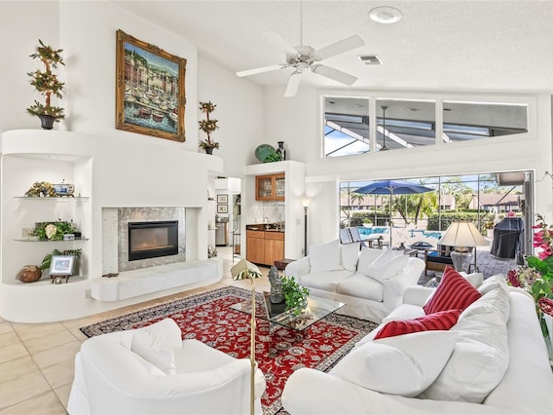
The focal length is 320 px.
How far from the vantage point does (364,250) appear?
4391 millimetres

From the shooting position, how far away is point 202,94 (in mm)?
6336

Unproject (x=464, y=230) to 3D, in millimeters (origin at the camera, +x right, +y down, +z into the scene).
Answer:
(1817, 221, 3090)

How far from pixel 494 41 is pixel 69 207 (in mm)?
5635

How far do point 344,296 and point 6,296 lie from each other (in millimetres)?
4098

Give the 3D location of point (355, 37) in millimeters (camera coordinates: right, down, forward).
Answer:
(679, -1458, 2728)

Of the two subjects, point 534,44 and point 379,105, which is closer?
point 534,44

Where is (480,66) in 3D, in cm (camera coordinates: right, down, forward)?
(251, -173, 395)

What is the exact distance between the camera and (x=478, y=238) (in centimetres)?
304

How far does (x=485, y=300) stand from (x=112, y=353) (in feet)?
6.66

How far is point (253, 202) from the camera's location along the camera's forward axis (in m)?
7.50

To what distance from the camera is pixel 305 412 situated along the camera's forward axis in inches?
51.0

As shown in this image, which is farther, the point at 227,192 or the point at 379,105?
the point at 227,192

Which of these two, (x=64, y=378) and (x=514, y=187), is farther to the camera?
(x=514, y=187)

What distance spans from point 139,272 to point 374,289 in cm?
331

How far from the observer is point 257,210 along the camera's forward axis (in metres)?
7.55

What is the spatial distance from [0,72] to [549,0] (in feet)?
19.5

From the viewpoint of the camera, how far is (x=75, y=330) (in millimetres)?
3495

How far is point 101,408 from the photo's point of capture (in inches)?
56.9

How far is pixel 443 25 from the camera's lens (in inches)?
128

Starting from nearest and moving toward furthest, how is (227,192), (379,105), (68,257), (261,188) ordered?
(68,257)
(379,105)
(261,188)
(227,192)

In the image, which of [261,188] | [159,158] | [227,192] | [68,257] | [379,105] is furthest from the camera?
[227,192]

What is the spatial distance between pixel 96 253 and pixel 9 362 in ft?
5.43
